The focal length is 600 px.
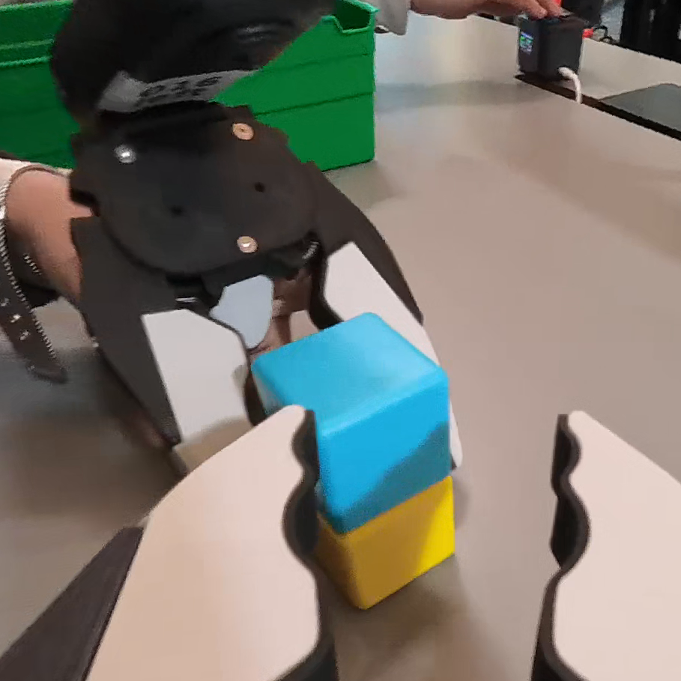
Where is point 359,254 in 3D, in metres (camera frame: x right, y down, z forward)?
(0.010, -0.030, 0.236)

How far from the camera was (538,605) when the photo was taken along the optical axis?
0.183 meters

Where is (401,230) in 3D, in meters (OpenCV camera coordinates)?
(0.046, -0.071, 0.427)

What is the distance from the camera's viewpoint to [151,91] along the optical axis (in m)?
0.198

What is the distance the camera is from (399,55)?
2.668 feet

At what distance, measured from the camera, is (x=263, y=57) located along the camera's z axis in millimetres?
184

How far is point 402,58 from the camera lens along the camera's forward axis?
2.629 feet

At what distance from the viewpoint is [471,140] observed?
0.554 metres

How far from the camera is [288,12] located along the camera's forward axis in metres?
0.158

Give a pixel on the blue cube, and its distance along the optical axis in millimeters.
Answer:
[358,414], 152 millimeters

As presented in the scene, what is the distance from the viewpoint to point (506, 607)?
0.185 metres
